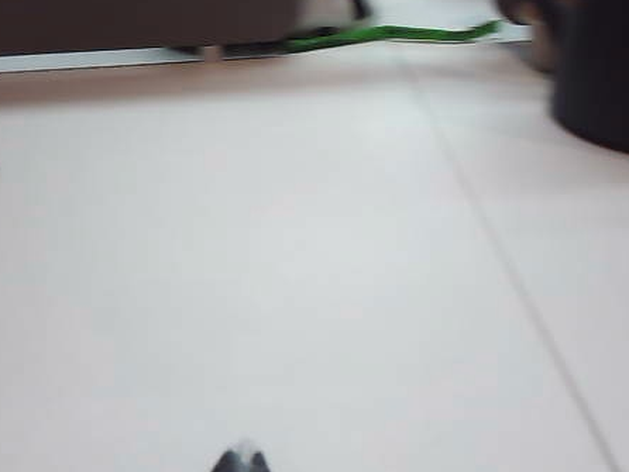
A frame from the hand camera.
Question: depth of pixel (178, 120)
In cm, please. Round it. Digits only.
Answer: 56

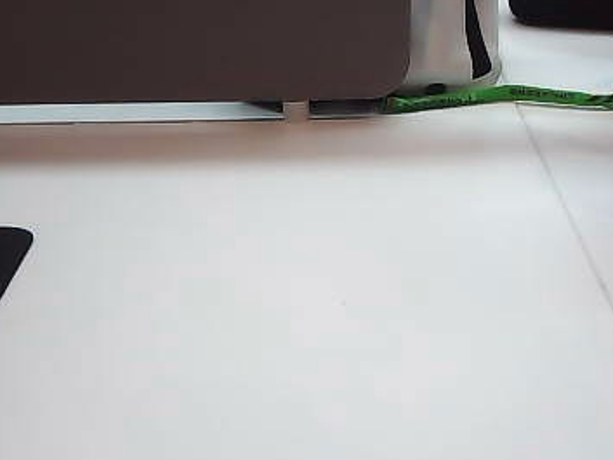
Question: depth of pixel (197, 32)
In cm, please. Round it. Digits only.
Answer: 68

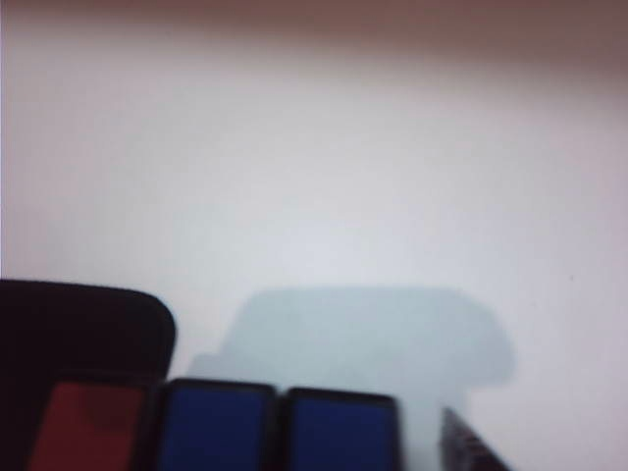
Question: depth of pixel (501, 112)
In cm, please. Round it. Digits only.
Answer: 18

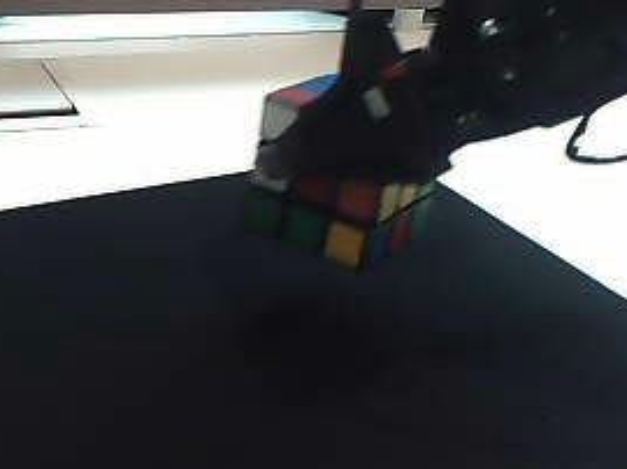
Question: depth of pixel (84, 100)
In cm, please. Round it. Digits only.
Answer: 64

